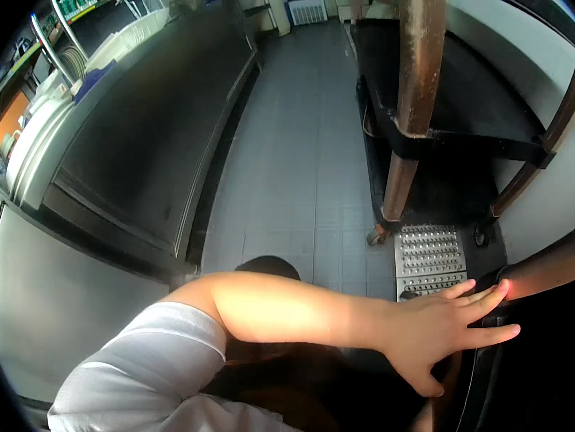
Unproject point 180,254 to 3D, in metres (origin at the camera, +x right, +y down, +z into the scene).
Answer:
(-0.413, 0.145, 0.770)

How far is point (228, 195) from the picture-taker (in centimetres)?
104.4

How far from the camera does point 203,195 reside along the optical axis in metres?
1.08

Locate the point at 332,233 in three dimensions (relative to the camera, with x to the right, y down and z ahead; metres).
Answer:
(0.171, 0.065, 0.835)

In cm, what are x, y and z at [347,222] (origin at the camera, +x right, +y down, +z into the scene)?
(23.3, 2.4, 83.9)

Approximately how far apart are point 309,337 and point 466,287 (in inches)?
8.49

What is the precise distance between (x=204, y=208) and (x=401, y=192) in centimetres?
89.8

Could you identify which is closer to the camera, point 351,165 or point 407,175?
point 407,175

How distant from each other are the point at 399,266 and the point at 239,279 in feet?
2.17

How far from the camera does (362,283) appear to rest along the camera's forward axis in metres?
0.72

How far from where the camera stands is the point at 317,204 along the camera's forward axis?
91.0cm

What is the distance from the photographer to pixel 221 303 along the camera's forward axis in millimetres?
229

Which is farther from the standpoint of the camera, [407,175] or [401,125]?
[407,175]

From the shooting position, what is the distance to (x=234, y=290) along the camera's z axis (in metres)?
0.23

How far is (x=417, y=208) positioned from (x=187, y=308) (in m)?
0.80

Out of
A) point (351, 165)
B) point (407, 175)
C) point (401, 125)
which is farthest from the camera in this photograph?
point (351, 165)

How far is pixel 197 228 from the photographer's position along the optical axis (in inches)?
39.88

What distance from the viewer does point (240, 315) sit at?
0.22 metres

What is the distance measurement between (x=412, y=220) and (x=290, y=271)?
23.54 inches

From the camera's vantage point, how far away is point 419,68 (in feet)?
0.67

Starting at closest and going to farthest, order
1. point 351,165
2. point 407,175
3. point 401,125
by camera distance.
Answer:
point 401,125, point 407,175, point 351,165

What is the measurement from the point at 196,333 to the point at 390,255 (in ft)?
2.38
